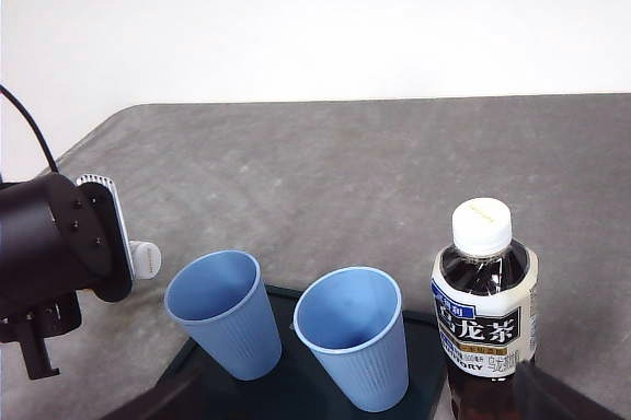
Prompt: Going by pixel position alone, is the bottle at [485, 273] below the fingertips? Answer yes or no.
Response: No.

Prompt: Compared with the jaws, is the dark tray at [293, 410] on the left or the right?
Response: left

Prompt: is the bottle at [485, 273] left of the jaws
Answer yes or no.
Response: No.

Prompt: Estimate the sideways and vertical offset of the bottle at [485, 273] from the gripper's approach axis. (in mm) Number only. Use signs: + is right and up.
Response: (68, -31)

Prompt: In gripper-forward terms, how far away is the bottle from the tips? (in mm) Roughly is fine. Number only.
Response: 141

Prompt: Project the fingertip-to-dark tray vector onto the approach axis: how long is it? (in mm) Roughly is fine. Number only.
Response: 251

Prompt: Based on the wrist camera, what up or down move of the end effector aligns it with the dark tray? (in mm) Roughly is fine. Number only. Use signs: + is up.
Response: -206

